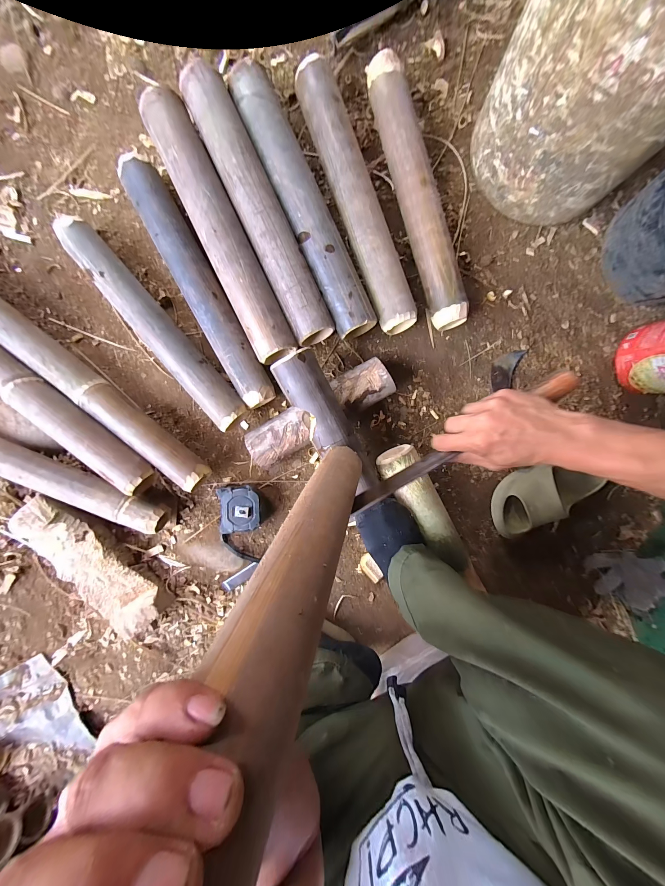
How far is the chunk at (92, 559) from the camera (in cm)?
49.9
